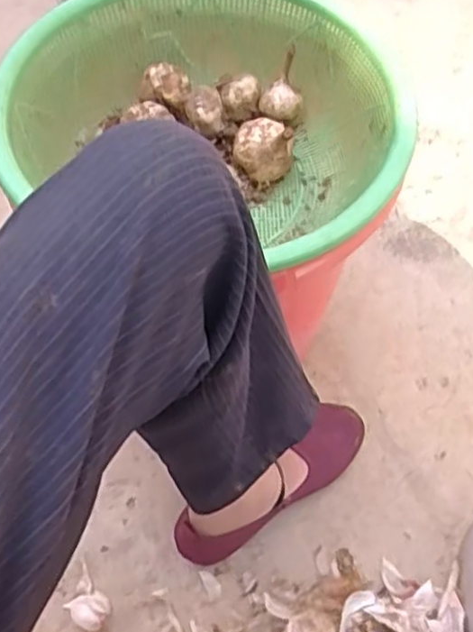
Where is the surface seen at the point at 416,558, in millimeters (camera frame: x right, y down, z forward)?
(187, 250, 709)

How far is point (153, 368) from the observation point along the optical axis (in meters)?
0.333

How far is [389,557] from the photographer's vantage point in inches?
27.88

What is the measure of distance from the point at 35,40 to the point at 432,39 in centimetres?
80.8

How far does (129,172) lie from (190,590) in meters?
0.517

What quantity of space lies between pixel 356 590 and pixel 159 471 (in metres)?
0.241

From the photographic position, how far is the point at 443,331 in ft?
2.823

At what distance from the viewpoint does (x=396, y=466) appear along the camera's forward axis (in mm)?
760

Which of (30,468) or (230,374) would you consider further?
(230,374)

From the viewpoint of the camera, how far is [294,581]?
694 mm

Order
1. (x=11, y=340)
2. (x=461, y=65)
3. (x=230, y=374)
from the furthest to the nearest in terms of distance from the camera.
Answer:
(x=461, y=65) → (x=230, y=374) → (x=11, y=340)

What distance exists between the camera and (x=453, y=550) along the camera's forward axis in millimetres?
712

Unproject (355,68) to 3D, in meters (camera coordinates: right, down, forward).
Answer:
(0.116, -0.240, 0.634)

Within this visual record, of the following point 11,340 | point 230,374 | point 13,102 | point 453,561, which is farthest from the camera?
point 453,561

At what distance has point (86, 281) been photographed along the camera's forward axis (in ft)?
0.980

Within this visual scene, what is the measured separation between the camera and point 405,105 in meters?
0.557

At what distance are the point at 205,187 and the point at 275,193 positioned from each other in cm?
34.7

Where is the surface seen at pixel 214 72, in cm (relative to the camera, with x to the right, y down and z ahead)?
(-2.4, -26.6, 70.9)

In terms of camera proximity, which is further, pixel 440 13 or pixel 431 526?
pixel 440 13

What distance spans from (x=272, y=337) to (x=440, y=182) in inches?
23.50

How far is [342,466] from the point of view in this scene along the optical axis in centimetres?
73.0

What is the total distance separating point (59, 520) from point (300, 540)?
1.521 ft

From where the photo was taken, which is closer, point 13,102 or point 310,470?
point 13,102
